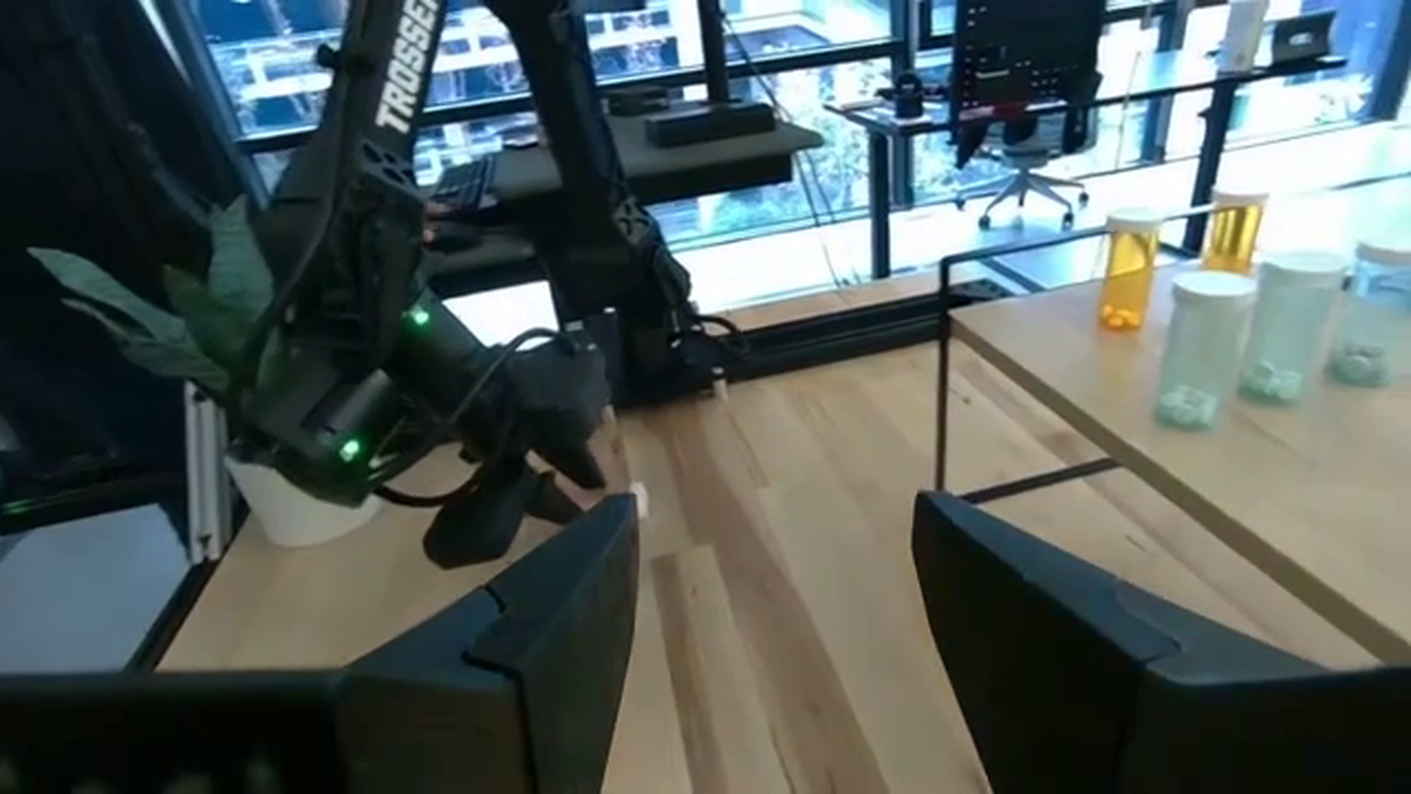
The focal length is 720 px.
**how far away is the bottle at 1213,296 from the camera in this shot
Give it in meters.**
0.268

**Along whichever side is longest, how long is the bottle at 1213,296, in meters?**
0.065

